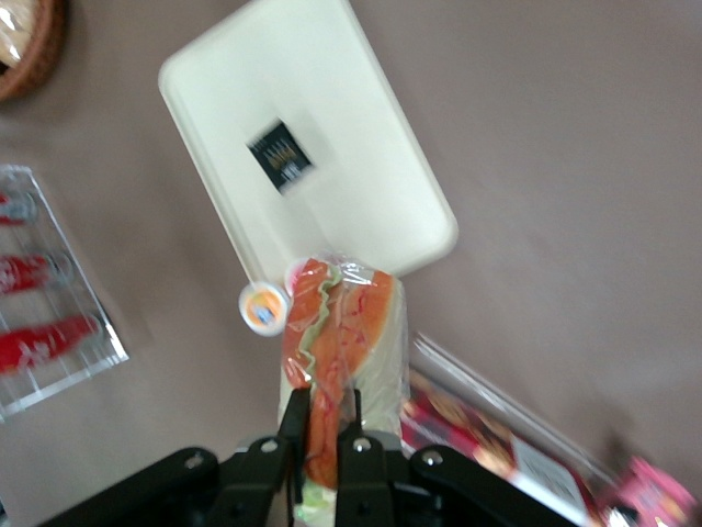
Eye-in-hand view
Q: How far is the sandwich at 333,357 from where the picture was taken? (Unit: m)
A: About 0.169 metres
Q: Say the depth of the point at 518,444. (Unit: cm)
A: About 45.9 centimetres
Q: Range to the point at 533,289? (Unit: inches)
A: About 19.3 inches
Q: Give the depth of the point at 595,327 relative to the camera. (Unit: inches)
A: About 18.9 inches
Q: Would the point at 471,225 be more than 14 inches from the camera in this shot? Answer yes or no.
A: Yes
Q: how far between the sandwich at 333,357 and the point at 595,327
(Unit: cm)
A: About 42.0 centimetres
